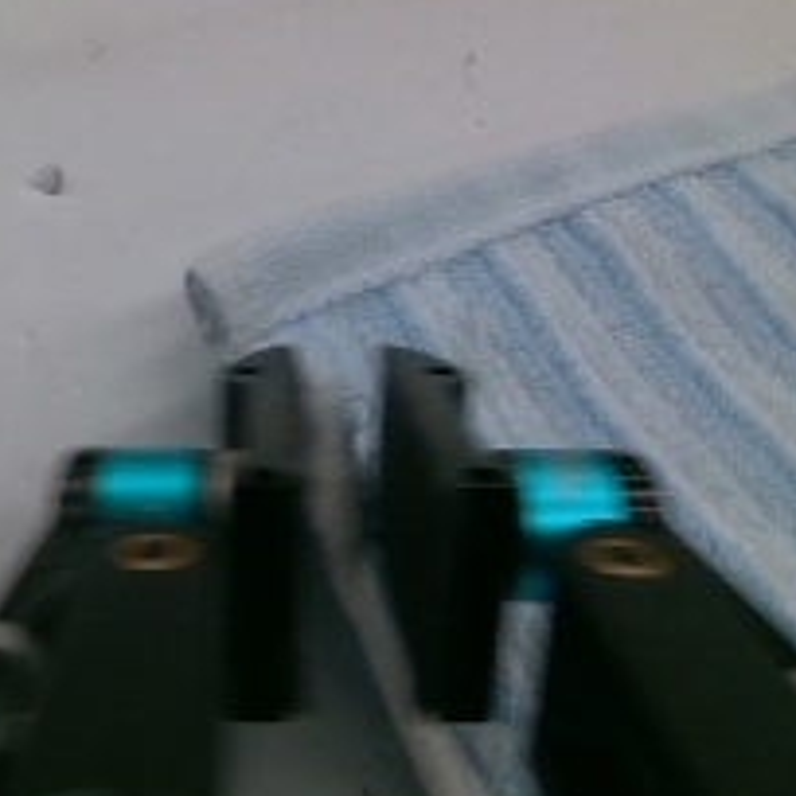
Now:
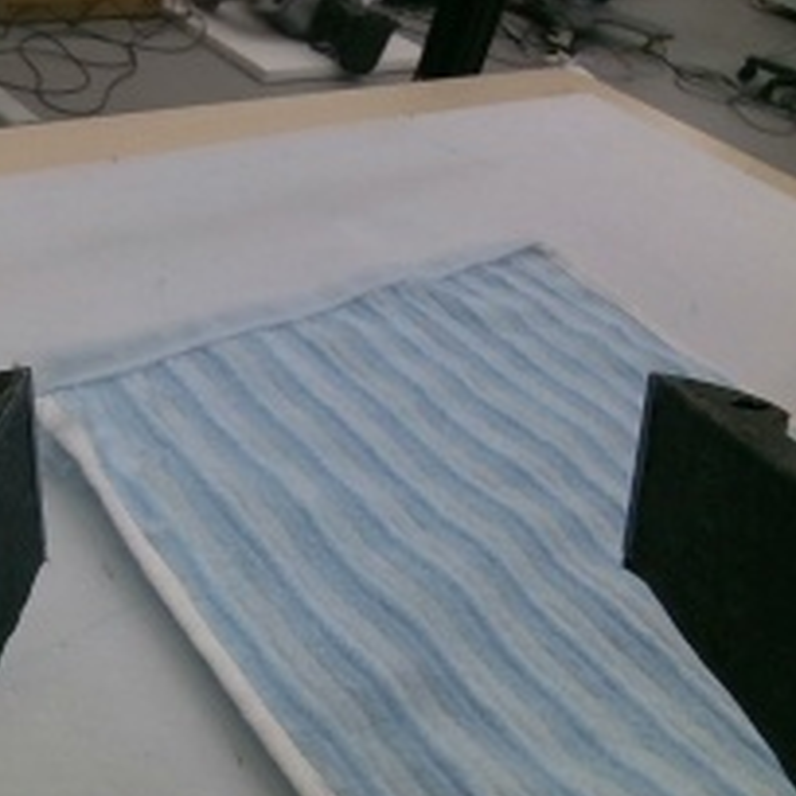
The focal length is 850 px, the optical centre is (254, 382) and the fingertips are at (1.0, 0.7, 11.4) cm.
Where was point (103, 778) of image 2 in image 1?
out of view
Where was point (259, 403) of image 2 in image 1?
[691, 361]
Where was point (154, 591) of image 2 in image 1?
out of view
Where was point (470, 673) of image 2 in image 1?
out of view
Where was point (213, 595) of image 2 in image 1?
out of view
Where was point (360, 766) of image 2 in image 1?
out of view
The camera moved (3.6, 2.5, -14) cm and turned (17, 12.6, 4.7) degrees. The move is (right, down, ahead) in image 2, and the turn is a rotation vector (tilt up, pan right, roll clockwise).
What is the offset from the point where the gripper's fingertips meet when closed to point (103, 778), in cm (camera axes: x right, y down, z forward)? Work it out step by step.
Same point in image 1: out of view, so can't triangulate
Depth by eye ≈ 17.6 cm
Right of the camera = (x − centre x) × depth / focal length = (103 − 254) × 17.6 / 850 = -3.1 cm
Down from the camera = (y − centre y) × depth / focal length = (778 − 382) × 17.6 / 850 = 8.2 cm
Offset = (right, down, depth) − fingertips = (-3.1, 8.2, 17.6) − (1.0, 0.7, 11.4) = (-4.1, 7.5, 6.2) cm
Between the fingers? no
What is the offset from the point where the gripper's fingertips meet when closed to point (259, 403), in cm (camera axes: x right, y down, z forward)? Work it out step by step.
Same point in image 1: (691, 361)
Lens distortion: small
Corrected for the turn = (691, 361) rotated by (-17, -12.6, -4.7) degrees = (491, 584)
Disparity in x = 491 − 259 = 232 px
Pixels from centre = 491 − 254 = 237 px
Depth = (focal length × move right − pixels from centre × move ahead) / disparity = (850 × 3.6 − 237 × (-14)) / 232 = (3060 − (-3318)) / 232 = 6378 / 232 = 27.5 cm
Right of the camera = (x − centre x) × depth / focal length = (259 − 254) × 27.5 / 850 = 0.2 cm
Down from the camera = (y − centre y) × depth / focal length = (403 − 382) × 27.5 / 850 = 0.7 cm
Offset = (right, down, depth) − fingertips = (0.2, 0.7, 27.5) − (1.0, 0.7, 11.4) = (-0.8, 0.0, 16.1) cm
Between the fingers? no
